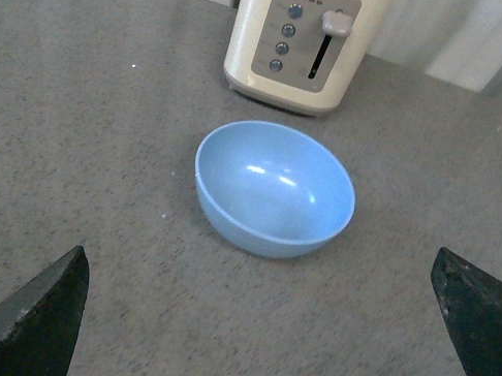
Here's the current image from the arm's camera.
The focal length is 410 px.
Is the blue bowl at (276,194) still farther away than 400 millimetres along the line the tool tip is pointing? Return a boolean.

false

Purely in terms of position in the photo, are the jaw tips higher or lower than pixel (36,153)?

lower

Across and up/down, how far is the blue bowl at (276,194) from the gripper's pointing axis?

2 inches to the right / 5 inches down

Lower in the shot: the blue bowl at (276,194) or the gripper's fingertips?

the gripper's fingertips

